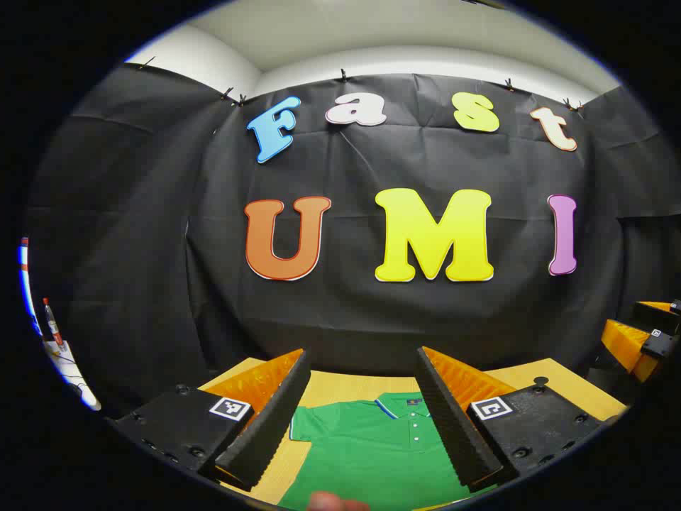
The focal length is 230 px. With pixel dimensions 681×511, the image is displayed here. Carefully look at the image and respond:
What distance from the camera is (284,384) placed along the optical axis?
3.81 inches

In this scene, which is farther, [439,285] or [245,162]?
[245,162]

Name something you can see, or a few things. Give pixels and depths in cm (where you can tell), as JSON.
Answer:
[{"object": "pale wall", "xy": [410, 60]}, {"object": "black cloth backdrop", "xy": [410, 319], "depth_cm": 57.7}]

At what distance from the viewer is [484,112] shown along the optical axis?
54.6 cm

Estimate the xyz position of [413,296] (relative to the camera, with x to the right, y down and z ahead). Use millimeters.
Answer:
(195, 126, 580)

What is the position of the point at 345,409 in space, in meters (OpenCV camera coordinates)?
(-0.001, 0.420, 0.428)

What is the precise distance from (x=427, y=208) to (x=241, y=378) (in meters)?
0.615

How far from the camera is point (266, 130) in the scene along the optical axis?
757 mm

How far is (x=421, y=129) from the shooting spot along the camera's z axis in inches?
24.39

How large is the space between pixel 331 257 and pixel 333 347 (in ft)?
1.008

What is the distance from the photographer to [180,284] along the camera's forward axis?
0.665 meters

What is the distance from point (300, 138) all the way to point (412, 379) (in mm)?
987

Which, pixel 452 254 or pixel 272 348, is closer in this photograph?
pixel 452 254

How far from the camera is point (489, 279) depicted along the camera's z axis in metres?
0.521

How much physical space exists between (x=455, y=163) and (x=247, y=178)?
28.34 inches

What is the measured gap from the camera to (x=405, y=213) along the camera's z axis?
0.603m

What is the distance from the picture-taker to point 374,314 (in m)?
0.608
